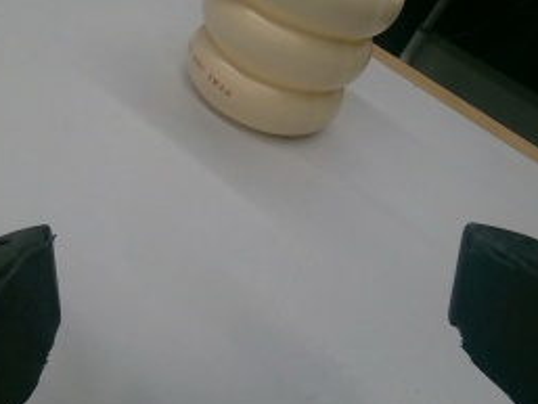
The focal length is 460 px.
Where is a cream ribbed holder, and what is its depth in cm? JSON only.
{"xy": [296, 15], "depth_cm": 22.0}
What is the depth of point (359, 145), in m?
0.305
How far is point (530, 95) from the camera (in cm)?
146.3
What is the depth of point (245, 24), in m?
0.232
